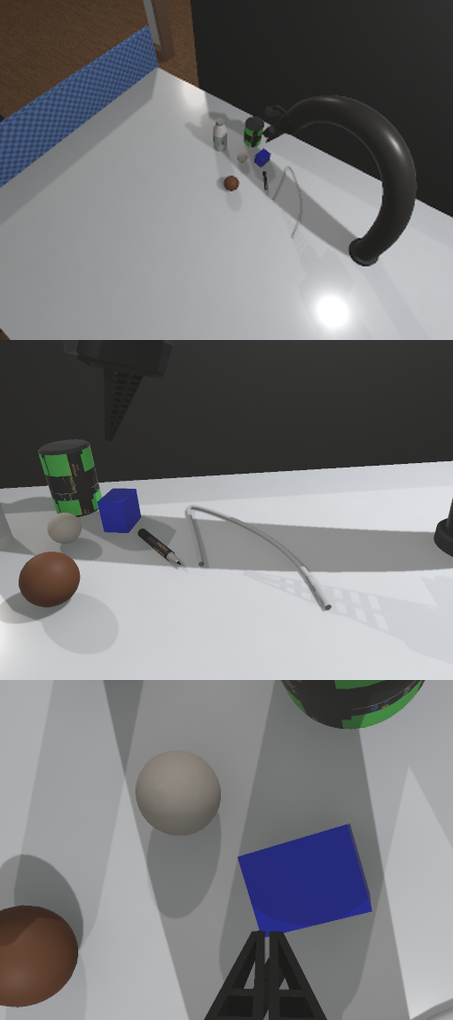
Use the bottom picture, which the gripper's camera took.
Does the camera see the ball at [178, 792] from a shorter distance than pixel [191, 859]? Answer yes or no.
yes

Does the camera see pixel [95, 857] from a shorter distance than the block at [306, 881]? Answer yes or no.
no

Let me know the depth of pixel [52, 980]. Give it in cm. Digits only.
23.8

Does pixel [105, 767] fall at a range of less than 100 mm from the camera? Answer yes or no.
no

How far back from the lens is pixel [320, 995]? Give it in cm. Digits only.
23.3

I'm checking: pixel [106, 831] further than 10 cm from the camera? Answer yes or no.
yes

